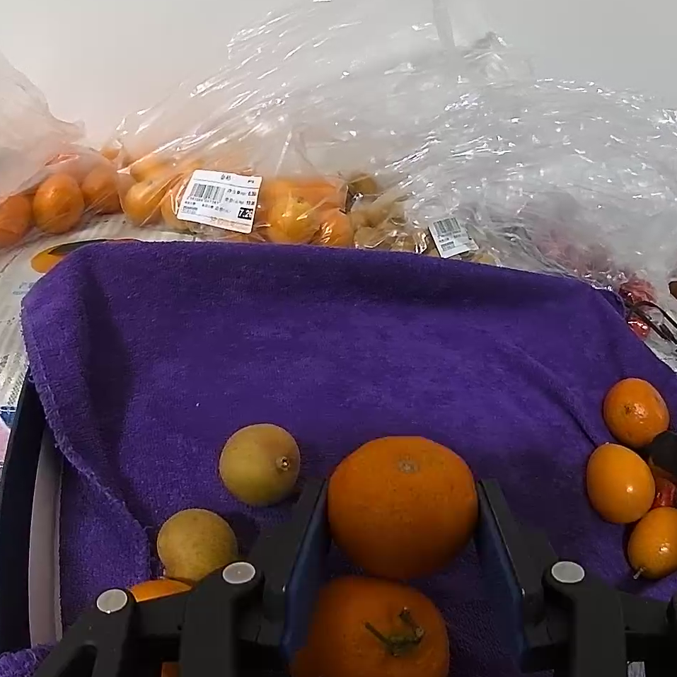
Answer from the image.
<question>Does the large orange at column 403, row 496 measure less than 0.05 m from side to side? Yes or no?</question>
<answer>yes</answer>
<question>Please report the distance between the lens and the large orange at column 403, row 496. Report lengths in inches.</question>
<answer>3.9 in</answer>
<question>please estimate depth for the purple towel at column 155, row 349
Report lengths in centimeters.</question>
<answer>16.7 cm</answer>
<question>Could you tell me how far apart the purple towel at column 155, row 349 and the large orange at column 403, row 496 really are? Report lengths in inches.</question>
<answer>5.2 in</answer>
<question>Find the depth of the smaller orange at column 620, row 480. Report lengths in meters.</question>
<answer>0.170 m</answer>
